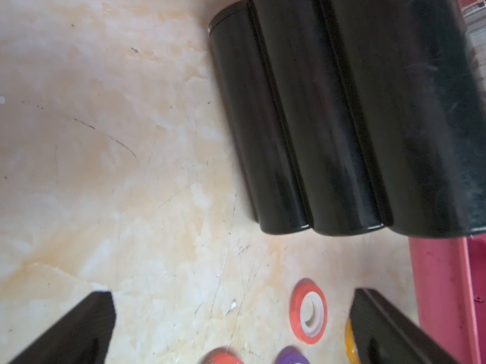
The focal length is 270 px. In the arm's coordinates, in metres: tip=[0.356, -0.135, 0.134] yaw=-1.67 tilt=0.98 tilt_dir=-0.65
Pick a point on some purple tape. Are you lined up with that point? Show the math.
Purple tape: pixel (290, 360)
Spot straight below the gripper: (121, 275)
Gap right in the picture ≈ 0.166 m
Gap up in the picture ≈ -0.080 m
Picture right, in the arm's axes = (cos(yaw), sin(yaw)) = (cos(-1.67), sin(-1.67)) = (-0.099, -0.995)
Picture up, in the arm's axes = (-sin(yaw), cos(yaw)) = (0.995, -0.099)
Move = gap right × picture right + gap up × picture up = 0.166 × (-0.099, -0.995) + (-0.080) × (0.995, -0.099) = (-0.096, -0.157) m
Goal = tip + move = (0.356, -0.135) + (-0.096, -0.157) = (0.260, -0.292) m
Distance to move = √((-0.096)² + (-0.157)²) = 0.184 m
Lined up (within 0.02 m)? 0.184 ≥ 0.02, so no
